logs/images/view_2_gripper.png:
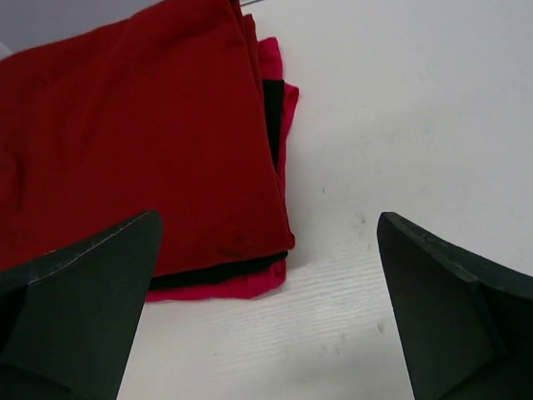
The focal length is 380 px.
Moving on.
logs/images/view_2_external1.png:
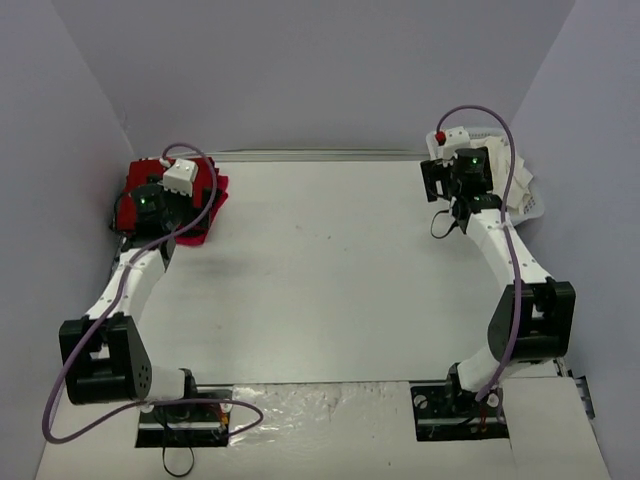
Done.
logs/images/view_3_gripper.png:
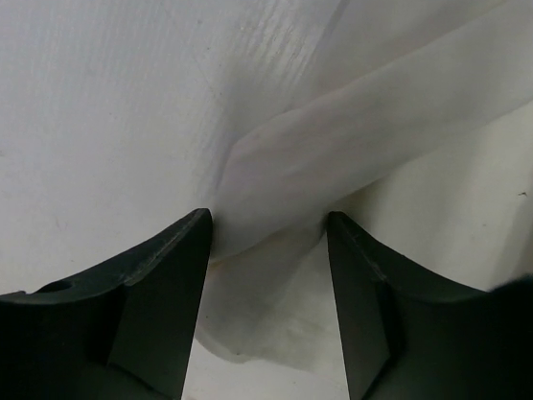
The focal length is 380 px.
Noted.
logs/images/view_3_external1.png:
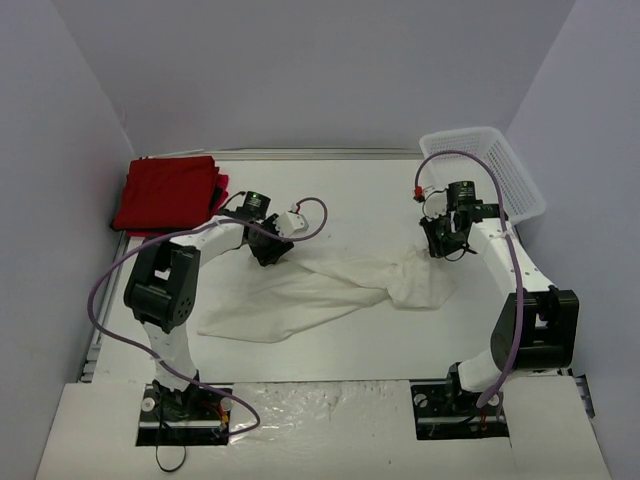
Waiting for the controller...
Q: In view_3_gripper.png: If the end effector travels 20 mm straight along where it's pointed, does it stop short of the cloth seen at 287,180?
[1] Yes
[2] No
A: 2
